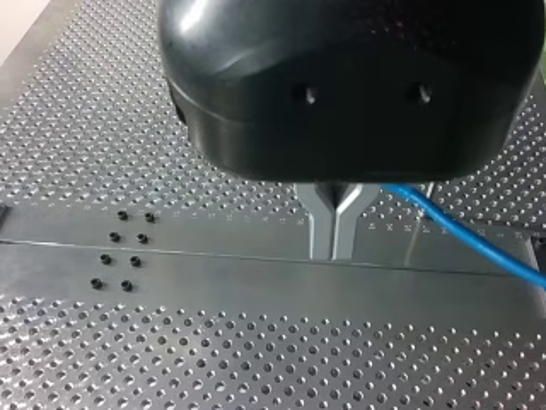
In camera coordinates, the spot at pixel <538, 113> has a depth of 27.6 inches.
Looking through the camera, the spot at pixel <43, 246> is about 21.9 inches away.
Along the optical axis, the spot at pixel <36, 53> is offset behind the spot at pixel <19, 147> by 5.6 inches.
The distance from the camera to the spot at pixel <464, 291> is 20.2 inches.
